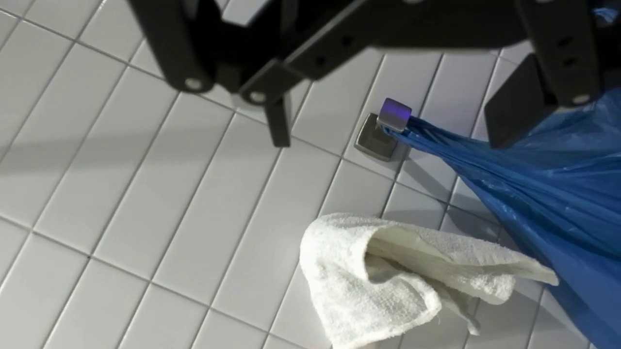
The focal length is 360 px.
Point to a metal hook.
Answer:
(394, 115)

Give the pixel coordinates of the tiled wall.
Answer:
[203,194]

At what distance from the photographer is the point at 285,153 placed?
14.08 inches

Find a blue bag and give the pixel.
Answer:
[544, 204]
